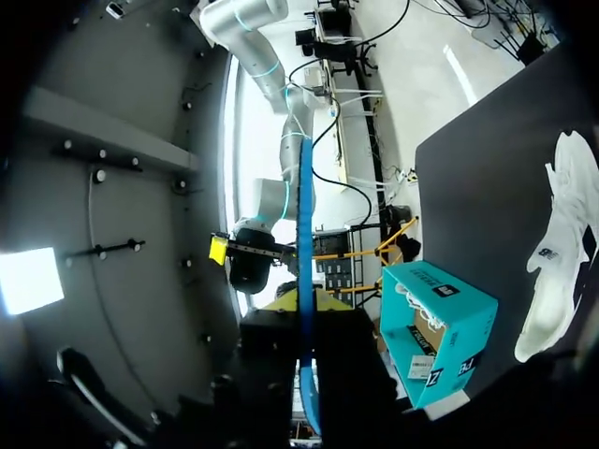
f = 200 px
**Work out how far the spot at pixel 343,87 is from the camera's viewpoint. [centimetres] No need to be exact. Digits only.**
305

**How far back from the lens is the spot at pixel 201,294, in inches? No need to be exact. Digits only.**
124

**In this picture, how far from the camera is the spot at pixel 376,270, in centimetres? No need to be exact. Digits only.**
301

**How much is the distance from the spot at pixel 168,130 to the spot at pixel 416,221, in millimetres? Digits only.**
3915

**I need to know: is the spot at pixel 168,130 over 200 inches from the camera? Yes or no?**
no

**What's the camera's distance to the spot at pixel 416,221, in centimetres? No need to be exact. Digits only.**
201

